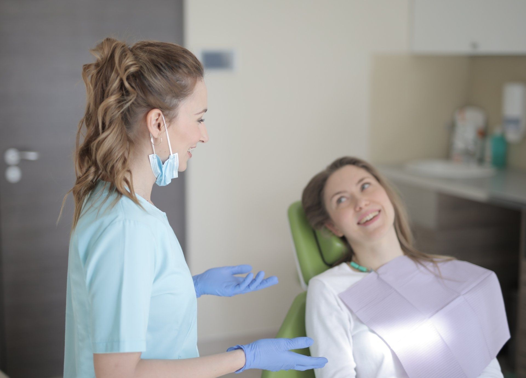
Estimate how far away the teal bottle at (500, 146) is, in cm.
277.5
